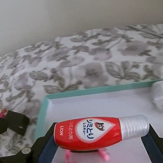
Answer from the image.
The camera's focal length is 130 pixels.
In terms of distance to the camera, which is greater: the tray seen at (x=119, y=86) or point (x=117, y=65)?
point (x=117, y=65)
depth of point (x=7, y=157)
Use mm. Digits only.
69
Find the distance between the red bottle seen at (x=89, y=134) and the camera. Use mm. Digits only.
89
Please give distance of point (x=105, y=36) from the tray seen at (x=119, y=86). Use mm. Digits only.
204
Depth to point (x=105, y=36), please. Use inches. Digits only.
14.2
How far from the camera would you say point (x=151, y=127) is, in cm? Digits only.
8.6
